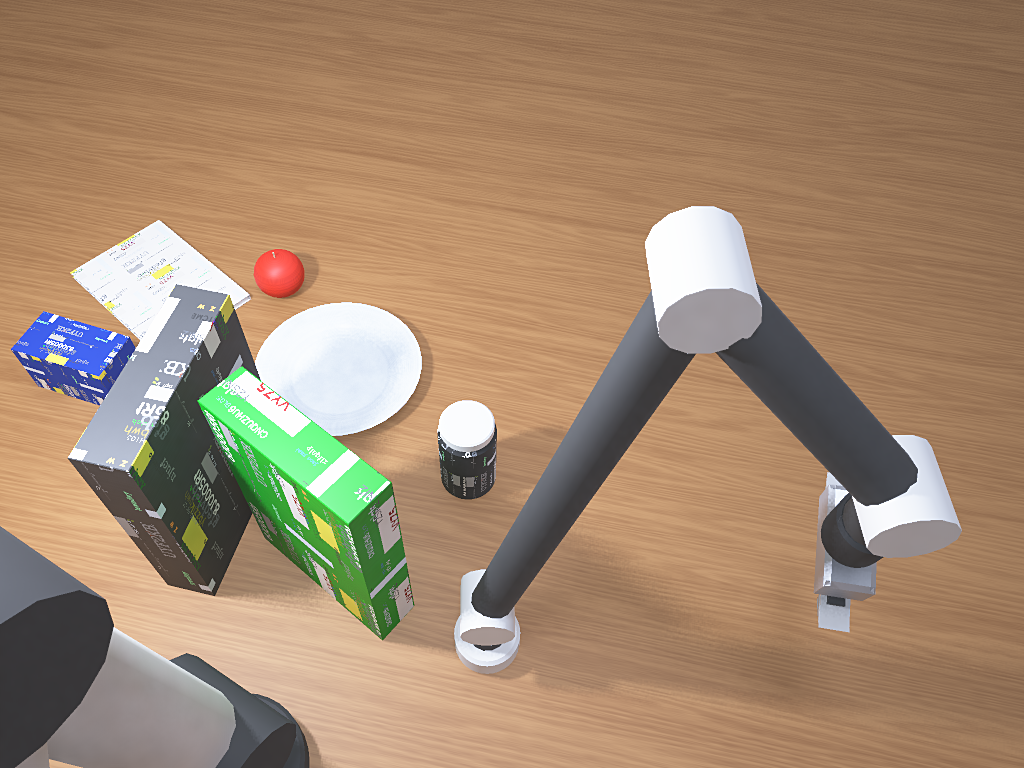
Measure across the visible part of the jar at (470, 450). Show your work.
Real size ~ 6.5 cm
Opposite edges: (439, 450), (496, 450)
Size in pixels = 496 - 439 = 57 px
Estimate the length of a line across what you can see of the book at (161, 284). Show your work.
Real size ~ 15.9 cm
Opposite edges: (124, 325), (194, 249)
Size in pixels = sqrt((194 - 124)**2 + (325 - 249)**2) = 103 px
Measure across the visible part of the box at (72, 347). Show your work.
Real size ~ 9.9 cm
Opposite edges: (59, 392), (81, 322)
Size in pixels = sqrt((81 - 59)**2 + (392 - 322)**2) = 73 px
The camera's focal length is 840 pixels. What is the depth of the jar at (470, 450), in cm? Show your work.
Distance = focal length * real size / size in pixels = 840 * 6.5 / 57 = 95.8 cm
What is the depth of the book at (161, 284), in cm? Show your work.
Distance = focal length * real size / size in pixels = 840 * 15.9 / 103 = 129.7 cm
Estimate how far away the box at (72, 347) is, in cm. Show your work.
Distance = focal length * real size / size in pixels = 840 * 9.9 / 73 = 113.9 cm
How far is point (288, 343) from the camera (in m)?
1.16
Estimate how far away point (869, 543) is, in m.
0.52
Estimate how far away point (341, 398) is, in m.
1.12
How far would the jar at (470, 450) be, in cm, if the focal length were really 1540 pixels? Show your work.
Distance = focal length * real size / size in pixels = 1540 * 6.5 / 57 = 175.6 cm
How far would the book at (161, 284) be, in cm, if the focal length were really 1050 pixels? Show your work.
Distance = focal length * real size / size in pixels = 1050 * 15.9 / 103 = 162.1 cm
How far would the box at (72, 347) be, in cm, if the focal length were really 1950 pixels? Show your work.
Distance = focal length * real size / size in pixels = 1950 * 9.9 / 73 = 264.5 cm
